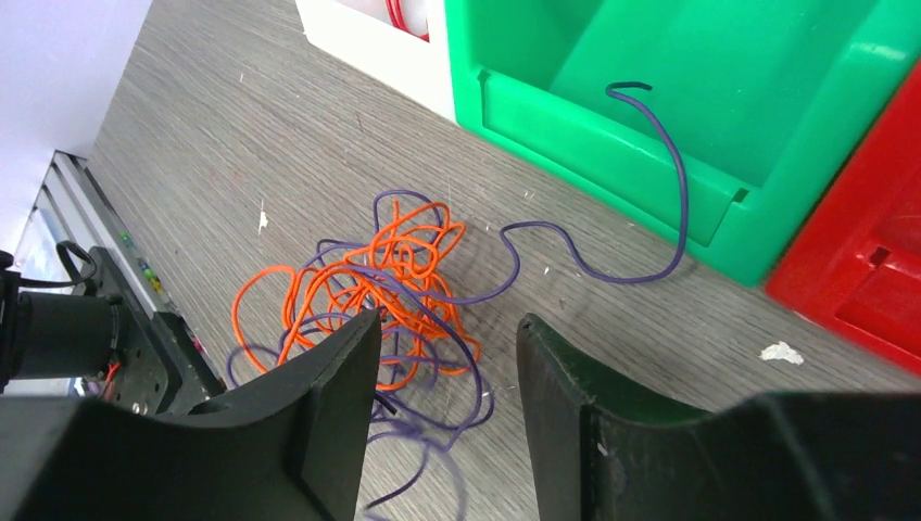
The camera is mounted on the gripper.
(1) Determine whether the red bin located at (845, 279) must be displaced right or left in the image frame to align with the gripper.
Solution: left
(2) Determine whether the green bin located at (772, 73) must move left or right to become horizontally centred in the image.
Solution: left
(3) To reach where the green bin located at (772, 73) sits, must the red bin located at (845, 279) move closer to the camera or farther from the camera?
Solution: farther
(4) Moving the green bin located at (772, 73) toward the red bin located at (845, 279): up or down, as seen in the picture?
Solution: down
